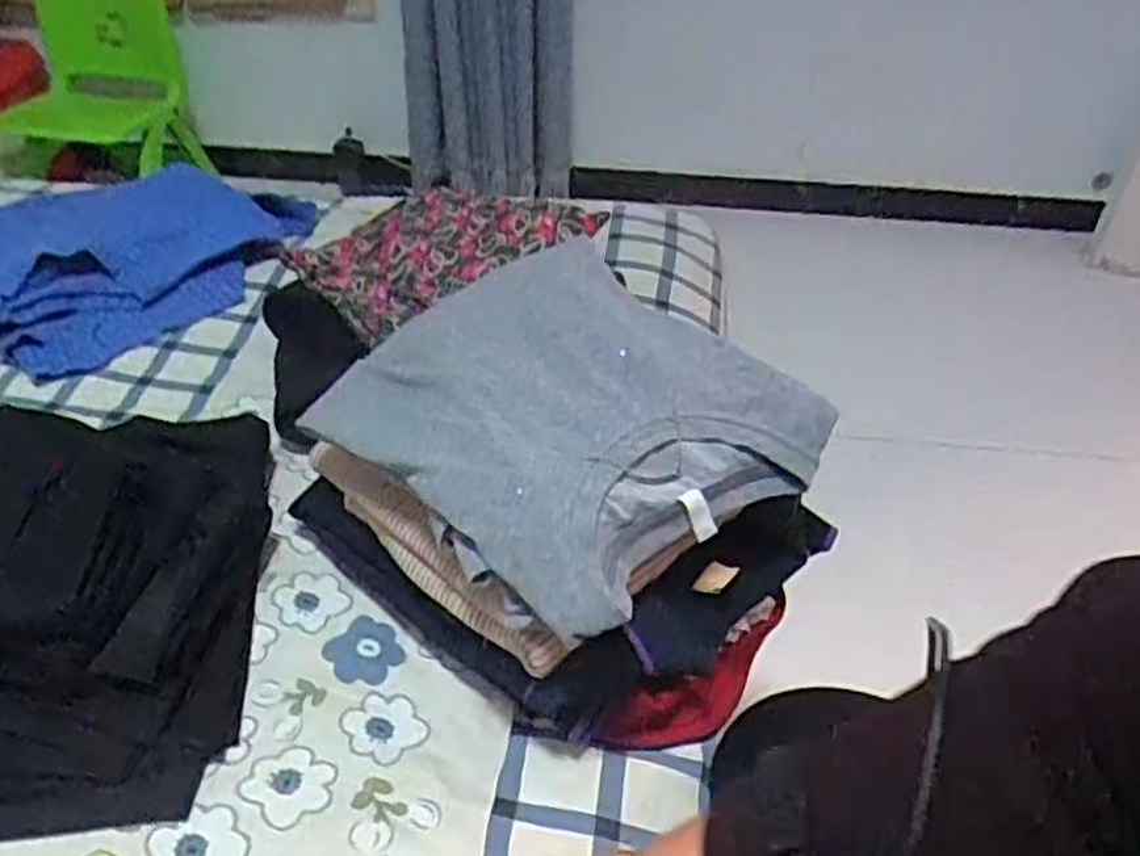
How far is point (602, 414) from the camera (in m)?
0.601
